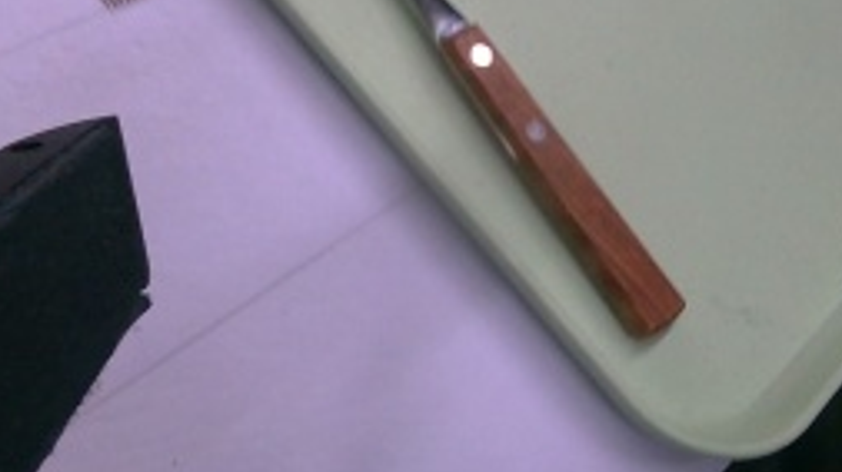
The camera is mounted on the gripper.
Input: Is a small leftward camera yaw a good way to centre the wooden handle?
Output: no
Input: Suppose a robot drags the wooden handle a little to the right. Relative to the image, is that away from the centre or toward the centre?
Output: away from the centre
